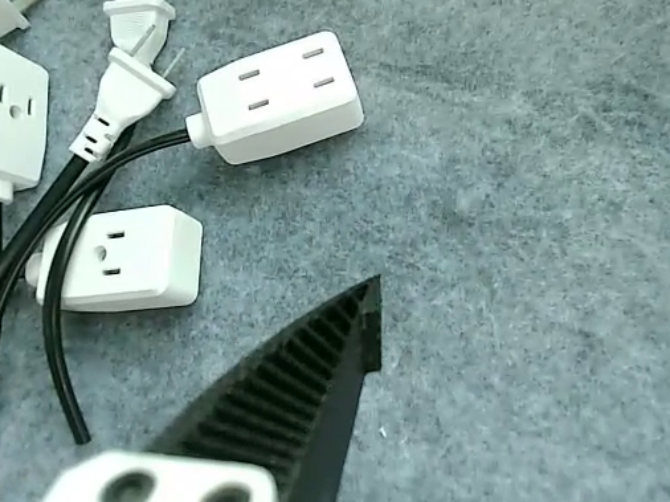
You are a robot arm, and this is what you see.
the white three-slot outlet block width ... 33 mm
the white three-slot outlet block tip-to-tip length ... 51 mm
